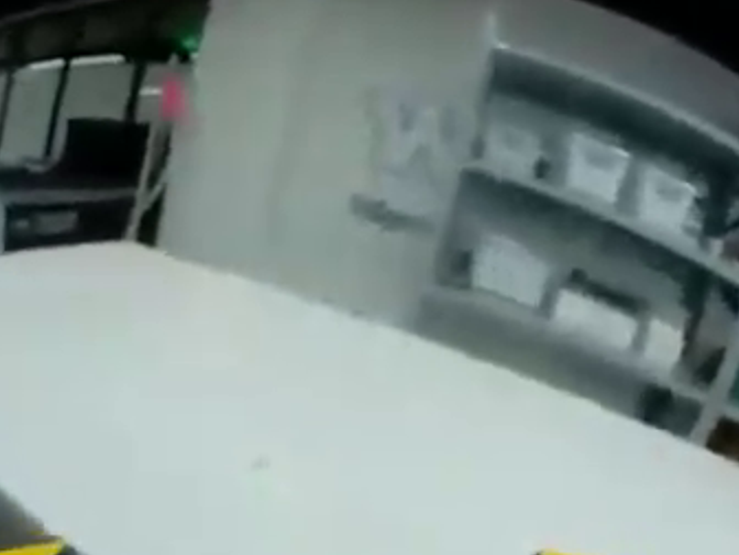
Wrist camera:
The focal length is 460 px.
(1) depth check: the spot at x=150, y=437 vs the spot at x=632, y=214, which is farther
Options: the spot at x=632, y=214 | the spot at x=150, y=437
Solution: the spot at x=632, y=214
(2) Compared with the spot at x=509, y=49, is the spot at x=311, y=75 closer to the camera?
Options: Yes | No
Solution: No
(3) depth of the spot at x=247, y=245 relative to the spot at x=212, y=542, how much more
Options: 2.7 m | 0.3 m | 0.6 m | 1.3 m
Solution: 2.7 m
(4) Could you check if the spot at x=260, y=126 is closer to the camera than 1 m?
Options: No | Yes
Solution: No
